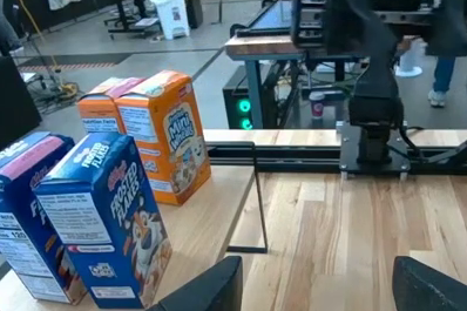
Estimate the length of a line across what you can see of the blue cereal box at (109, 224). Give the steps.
Real span ≈ 7.5 cm
Edge pixels: (67, 245), (154, 202)
Span in the image = √((154 − 67)² + (245 − 202)²) = 97 px
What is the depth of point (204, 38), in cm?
522.9
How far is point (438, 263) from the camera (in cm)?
52.4
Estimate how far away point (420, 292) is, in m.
0.088
